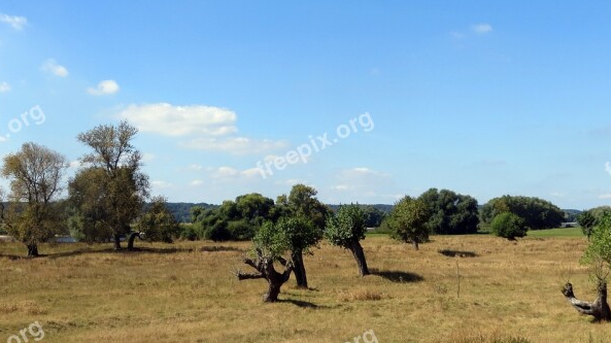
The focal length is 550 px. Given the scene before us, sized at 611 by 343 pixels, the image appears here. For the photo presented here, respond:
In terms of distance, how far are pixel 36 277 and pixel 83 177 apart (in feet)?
119

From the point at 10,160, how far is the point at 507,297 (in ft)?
207

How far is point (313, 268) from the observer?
5199 centimetres

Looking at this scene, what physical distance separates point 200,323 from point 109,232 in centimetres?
5193

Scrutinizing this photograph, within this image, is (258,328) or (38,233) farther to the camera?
(38,233)

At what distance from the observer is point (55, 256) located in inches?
2502

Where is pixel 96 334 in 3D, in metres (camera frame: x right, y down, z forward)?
(-9.78, 7.65, 26.26)

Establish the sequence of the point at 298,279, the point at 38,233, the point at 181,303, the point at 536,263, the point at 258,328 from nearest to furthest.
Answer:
the point at 258,328 → the point at 181,303 → the point at 298,279 → the point at 536,263 → the point at 38,233

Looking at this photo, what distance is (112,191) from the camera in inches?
2970

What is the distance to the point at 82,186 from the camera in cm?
7829

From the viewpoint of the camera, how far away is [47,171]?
2926 inches

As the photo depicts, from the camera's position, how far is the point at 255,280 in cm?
4489

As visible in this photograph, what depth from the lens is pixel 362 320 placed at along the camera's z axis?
29474mm

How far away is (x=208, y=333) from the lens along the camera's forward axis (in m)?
26.4

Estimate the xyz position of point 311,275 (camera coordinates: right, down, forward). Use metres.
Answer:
(0.57, 9.17, 48.09)

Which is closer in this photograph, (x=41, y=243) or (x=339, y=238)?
(x=339, y=238)

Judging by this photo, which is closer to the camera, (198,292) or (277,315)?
(277,315)

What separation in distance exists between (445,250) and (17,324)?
5301cm

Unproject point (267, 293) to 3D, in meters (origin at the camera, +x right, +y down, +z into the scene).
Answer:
(-2.46, 7.96, 35.90)

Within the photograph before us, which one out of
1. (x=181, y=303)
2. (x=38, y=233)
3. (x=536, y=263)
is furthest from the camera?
(x=38, y=233)

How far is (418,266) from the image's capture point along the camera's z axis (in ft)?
176

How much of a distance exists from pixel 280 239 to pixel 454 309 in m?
14.2

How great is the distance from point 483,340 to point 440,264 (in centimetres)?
3868
